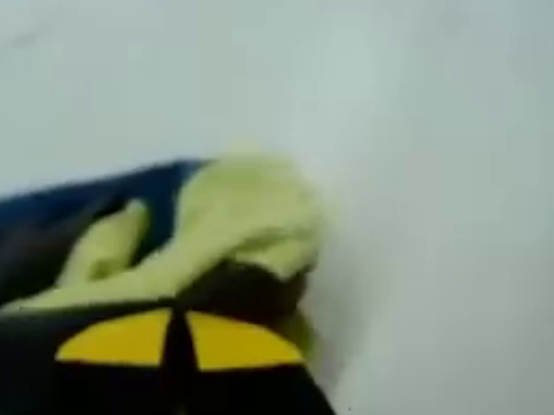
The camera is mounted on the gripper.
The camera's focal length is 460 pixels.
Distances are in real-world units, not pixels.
Going straight from pixel x=314, y=279 to pixel x=353, y=262 covers 2.5 centimeters.
Relative to the camera, pixel x=1, y=94 sits at a depth of 34.0 centimeters.
As far as I can tell, pixel x=353, y=262 is 25.6 centimeters from the camera.
The picture puts pixel x=150, y=156 at a depth of 30.2 centimeters.
The distance separating pixel x=418, y=292 and pixel x=1, y=94 is roughly 36.1 centimeters.
The estimated depth of pixel x=314, y=279 from the camera is 24.8 centimeters.
